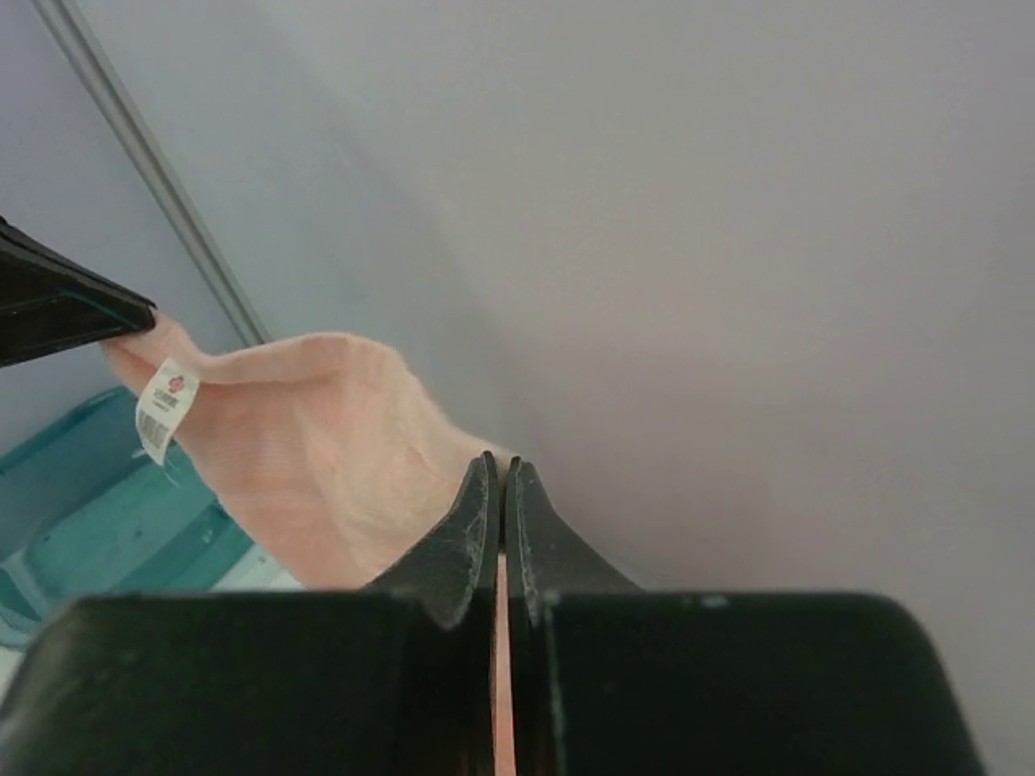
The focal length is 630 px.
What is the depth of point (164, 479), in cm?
74.6
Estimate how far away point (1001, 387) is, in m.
0.223
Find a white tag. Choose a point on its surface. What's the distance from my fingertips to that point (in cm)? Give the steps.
Where the fingertips would meet: pixel (506, 478), depth ≈ 14.9 cm
White tag: pixel (167, 400), depth ≈ 31.1 cm
Forward = object depth - fingertip depth = 31.1 - 14.9 = 16.2 cm
Right of the fingertips ≈ -17.0 cm
Down from the fingertips ≈ -1.6 cm
Distance = √(forward² + right² + down²) = √(16.2² + (-17.0)² + (-1.6)²) = 23.5 cm
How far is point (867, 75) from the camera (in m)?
0.197
